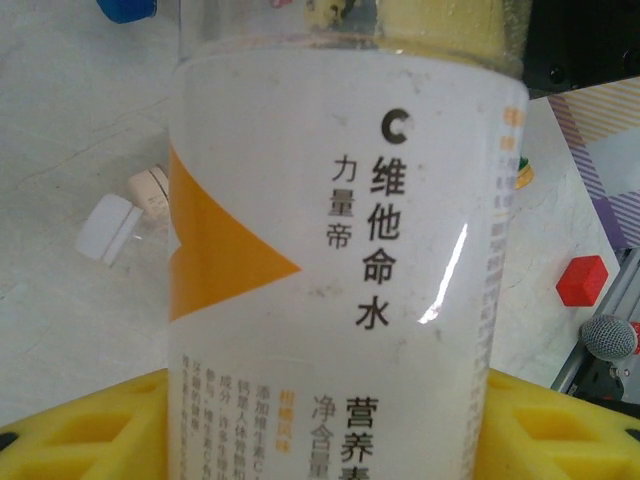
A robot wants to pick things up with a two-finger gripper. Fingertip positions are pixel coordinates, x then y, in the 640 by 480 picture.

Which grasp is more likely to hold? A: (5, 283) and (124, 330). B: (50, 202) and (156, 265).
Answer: B

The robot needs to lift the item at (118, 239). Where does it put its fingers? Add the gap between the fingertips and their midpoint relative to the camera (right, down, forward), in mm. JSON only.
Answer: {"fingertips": [[65, 214], [144, 257]], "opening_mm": 43, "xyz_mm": [-108, -3, 202]}

